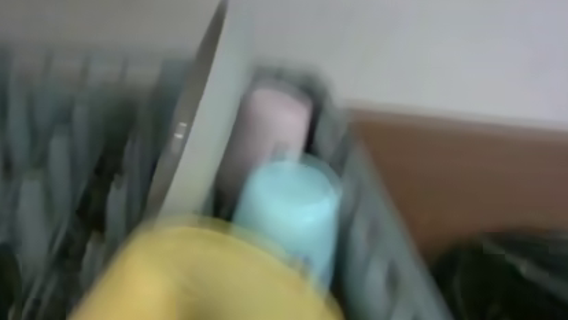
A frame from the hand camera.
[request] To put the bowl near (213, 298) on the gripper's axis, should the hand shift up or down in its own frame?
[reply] It's down in the gripper's frame.
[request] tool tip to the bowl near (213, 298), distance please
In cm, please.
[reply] Close to 7.8 centimetres.
